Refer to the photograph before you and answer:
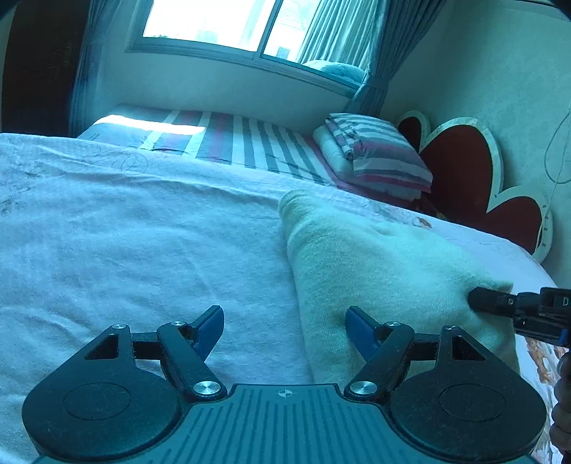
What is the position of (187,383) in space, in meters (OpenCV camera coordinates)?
(-0.027, 0.037, 0.063)

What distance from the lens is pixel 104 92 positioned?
49.62 inches

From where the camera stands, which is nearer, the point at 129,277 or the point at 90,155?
the point at 129,277

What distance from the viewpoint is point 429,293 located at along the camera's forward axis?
6.64 inches

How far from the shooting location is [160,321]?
6.20 inches

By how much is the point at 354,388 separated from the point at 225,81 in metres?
1.869

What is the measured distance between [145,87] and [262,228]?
1762 mm

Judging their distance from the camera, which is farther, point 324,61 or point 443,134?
point 324,61

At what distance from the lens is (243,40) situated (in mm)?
1404

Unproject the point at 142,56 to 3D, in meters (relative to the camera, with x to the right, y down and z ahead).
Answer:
(-0.928, -1.237, 1.212)

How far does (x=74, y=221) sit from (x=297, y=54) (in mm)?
3280

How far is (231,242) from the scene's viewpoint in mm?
240

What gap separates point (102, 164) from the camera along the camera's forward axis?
0.882 feet

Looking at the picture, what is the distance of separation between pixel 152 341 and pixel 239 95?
6.046 ft

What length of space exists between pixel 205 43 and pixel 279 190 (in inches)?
64.67

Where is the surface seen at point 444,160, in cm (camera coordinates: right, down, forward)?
(98.9, -54.0, 138.5)

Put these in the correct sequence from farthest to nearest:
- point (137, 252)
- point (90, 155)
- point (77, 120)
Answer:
point (77, 120)
point (90, 155)
point (137, 252)

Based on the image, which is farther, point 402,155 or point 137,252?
point 402,155

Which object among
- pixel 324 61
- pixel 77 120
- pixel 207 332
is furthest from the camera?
pixel 324 61

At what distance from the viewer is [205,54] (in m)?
1.337

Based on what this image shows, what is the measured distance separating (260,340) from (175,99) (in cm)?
182.7

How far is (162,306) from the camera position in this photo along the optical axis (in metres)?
0.166

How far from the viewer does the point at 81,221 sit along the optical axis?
0.630 ft
